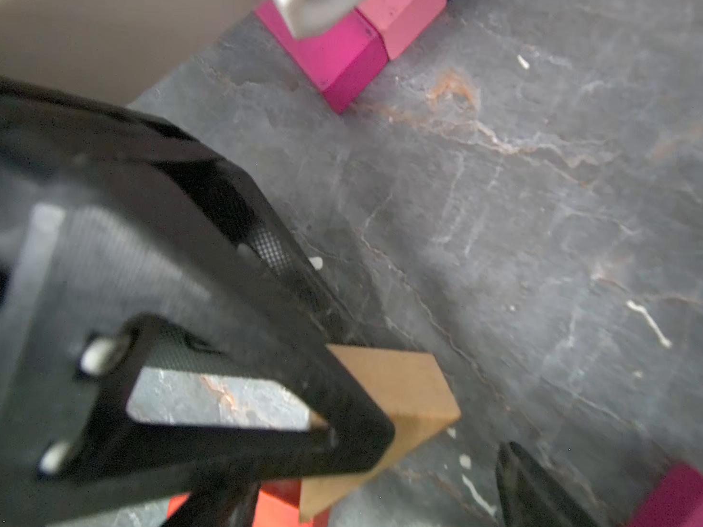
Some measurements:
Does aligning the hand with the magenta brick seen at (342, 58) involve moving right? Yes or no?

no

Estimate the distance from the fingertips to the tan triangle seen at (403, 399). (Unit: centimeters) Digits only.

2

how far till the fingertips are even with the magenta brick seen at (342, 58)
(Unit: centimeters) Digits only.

8

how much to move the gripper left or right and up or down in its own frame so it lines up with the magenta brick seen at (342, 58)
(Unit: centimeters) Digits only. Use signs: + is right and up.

-1, 10

